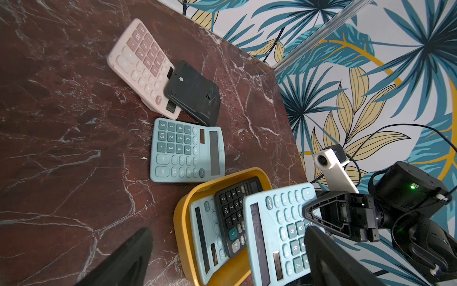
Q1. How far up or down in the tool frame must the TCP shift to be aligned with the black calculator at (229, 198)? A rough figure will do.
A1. 16 cm down.

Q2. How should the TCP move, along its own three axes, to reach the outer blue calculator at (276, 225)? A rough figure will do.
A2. 7 cm right, 12 cm down, 9 cm forward.

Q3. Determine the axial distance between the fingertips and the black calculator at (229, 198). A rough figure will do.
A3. 19 cm.

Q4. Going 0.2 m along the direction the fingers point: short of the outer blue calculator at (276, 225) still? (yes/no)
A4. No.

